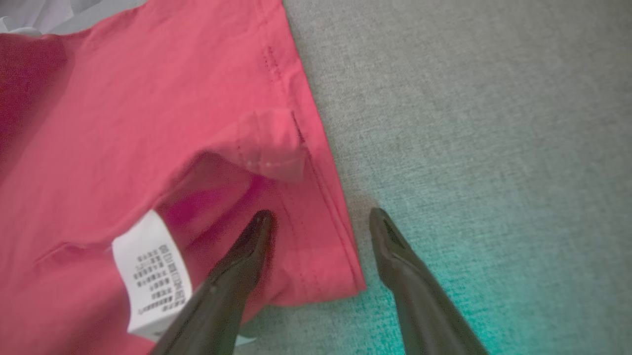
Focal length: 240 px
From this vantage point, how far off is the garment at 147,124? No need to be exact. Relative to the camera, the garment at 147,124 sits at a depth of 13 centimeters.
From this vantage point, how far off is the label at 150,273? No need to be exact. Relative to the camera, the label at 150,273 sits at a depth of 8 centimeters.
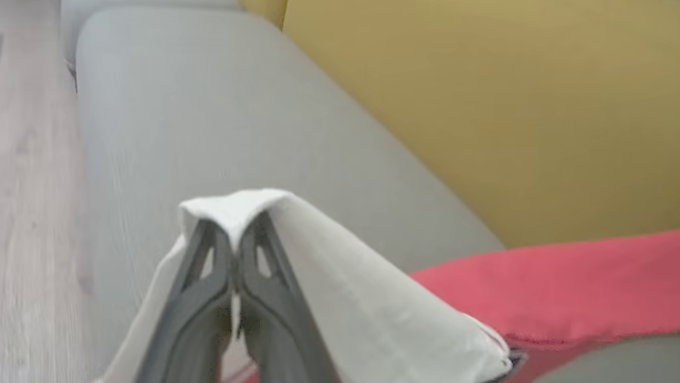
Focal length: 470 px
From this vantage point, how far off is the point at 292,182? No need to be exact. Relative to the camera, the point at 292,182 sits at a depth of 69 centimeters.
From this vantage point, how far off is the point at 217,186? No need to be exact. Relative to the camera, the point at 217,186 sits at a depth of 64 centimeters.
